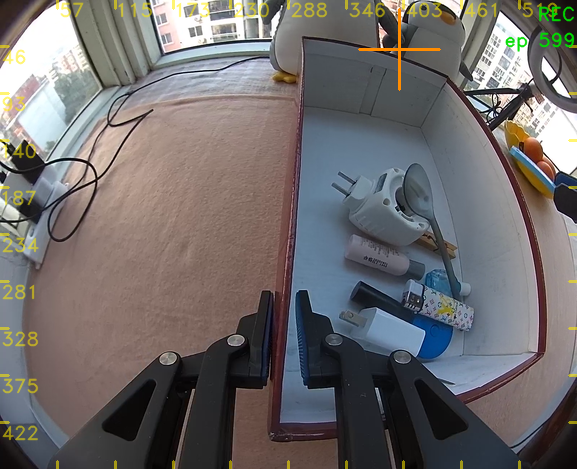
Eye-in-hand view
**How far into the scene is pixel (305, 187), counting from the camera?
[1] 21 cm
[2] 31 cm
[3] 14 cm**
[1]

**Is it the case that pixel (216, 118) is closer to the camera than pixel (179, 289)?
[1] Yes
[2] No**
[2]

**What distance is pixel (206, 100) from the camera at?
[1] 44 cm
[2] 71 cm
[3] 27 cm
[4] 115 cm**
[3]

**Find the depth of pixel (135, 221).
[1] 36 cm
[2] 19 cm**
[2]

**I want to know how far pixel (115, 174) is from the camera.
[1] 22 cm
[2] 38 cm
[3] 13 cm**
[1]

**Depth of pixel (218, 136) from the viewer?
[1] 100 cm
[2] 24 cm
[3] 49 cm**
[2]

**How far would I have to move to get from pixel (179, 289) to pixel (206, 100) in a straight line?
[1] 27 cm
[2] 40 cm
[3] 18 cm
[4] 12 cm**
[1]

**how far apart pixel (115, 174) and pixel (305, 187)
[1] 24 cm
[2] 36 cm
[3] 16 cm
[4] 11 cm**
[1]

